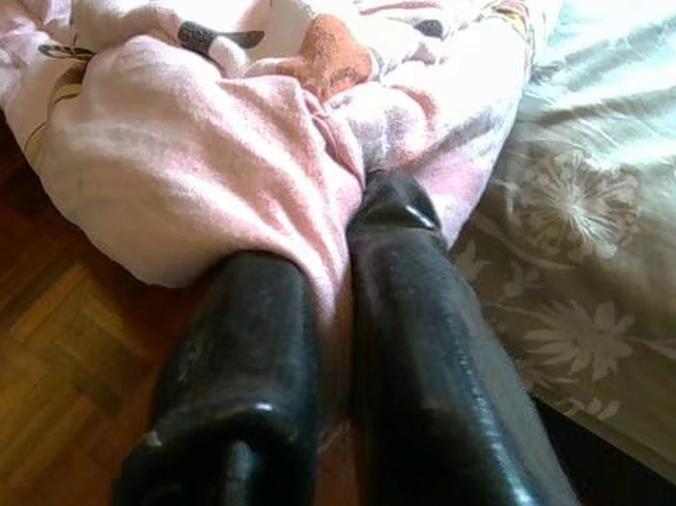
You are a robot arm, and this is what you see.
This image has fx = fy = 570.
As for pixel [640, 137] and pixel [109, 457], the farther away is pixel [109, 457].
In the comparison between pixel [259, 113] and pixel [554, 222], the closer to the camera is pixel [259, 113].
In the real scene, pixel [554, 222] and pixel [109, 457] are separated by 23.4 inches, point to point.
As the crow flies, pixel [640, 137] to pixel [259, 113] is 17.0 inches.
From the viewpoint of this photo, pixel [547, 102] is 16.9 inches away.
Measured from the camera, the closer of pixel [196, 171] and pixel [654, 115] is pixel [196, 171].
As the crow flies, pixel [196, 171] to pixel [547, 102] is 16.1 inches.
